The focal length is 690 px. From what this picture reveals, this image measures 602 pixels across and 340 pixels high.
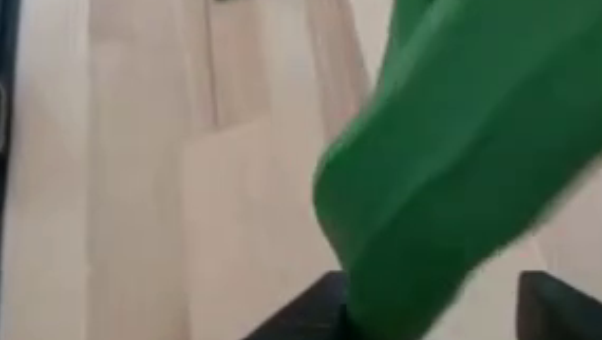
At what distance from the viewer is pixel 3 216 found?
0.336 metres

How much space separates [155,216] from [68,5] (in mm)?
154

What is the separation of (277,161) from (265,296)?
59 millimetres

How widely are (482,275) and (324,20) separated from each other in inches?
5.70

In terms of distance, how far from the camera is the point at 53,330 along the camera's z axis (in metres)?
0.296

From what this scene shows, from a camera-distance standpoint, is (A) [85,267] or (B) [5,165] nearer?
(A) [85,267]

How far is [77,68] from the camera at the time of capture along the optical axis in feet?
1.193

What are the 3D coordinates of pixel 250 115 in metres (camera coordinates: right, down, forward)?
(-0.022, -0.024, 0.311)

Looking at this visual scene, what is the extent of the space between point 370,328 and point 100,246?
237 mm

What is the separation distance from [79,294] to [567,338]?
0.836 ft

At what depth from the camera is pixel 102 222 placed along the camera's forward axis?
12.32 inches

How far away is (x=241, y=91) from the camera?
0.319m

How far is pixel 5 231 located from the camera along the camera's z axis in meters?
0.331

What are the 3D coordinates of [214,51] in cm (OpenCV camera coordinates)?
(-4.1, -5.7, 33.6)

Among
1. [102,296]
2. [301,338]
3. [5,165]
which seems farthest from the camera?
[5,165]

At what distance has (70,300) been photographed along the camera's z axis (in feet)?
0.981

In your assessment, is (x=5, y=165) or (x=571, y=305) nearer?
(x=571, y=305)

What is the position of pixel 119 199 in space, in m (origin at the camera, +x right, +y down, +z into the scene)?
(-0.080, 0.013, 0.315)

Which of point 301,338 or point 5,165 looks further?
point 5,165

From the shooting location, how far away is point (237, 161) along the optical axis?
302 millimetres

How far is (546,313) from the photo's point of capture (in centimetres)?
8.7

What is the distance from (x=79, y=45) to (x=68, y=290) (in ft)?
0.449

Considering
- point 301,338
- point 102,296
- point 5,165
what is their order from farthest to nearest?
point 5,165 → point 102,296 → point 301,338
